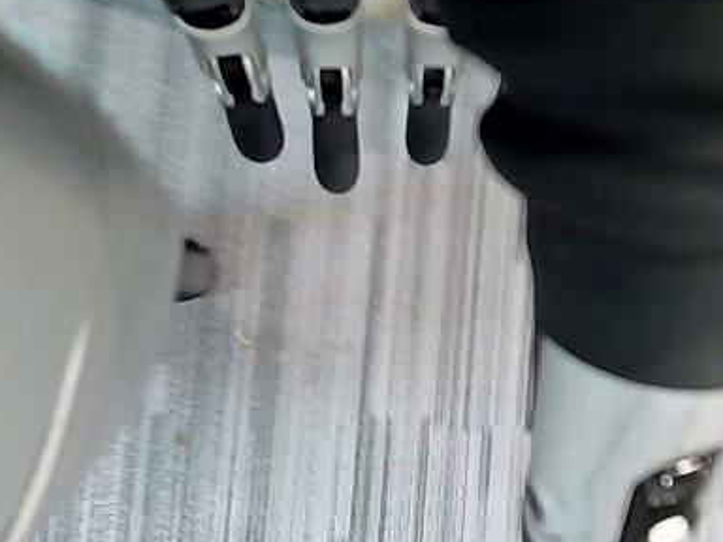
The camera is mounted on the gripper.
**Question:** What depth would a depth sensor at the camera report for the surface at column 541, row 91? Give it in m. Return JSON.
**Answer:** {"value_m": 0.127}

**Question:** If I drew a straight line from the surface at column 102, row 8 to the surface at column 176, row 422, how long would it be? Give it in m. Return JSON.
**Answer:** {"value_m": 0.390}

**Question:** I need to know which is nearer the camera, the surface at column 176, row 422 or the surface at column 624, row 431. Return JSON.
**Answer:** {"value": "surface at column 624, row 431"}

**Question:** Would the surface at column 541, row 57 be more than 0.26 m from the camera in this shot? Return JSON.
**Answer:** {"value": false}

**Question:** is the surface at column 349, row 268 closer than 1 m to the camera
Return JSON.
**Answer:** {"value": true}

